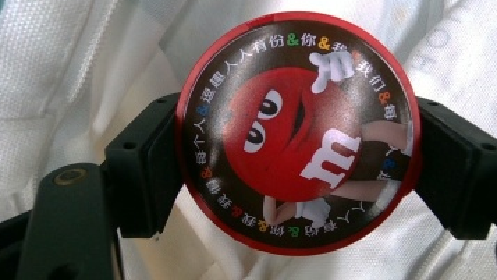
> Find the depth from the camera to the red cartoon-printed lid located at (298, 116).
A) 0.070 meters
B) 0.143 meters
A) 0.070 meters
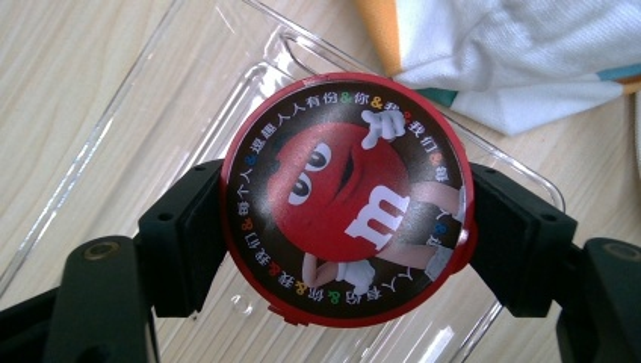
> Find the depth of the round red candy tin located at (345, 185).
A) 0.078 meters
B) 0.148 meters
A) 0.078 meters
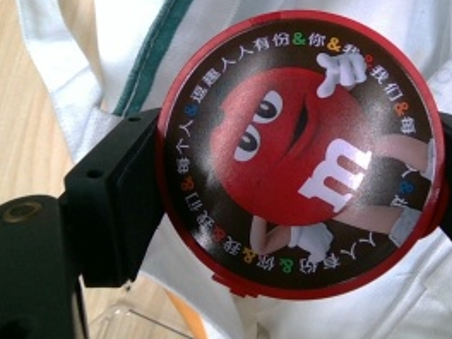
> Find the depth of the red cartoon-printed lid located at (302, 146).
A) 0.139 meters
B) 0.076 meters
B) 0.076 meters
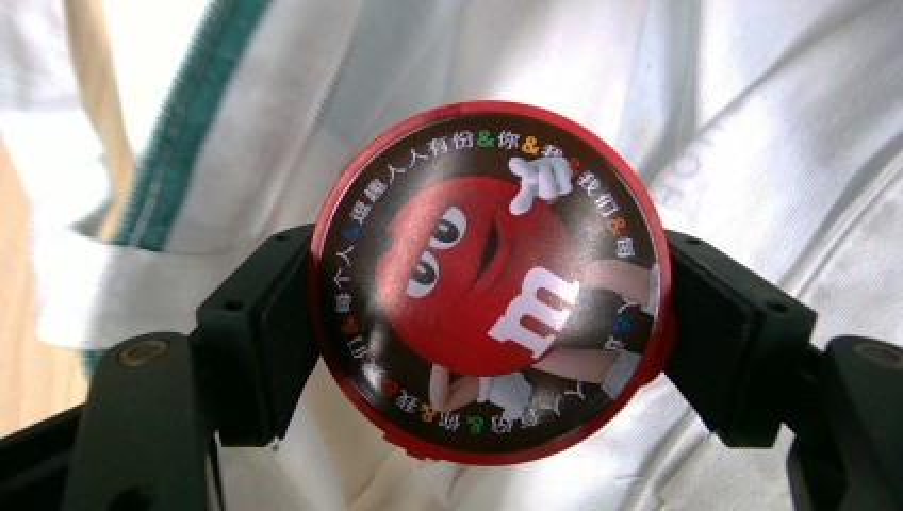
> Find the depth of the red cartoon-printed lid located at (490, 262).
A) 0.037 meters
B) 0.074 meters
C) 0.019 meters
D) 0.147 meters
B) 0.074 meters
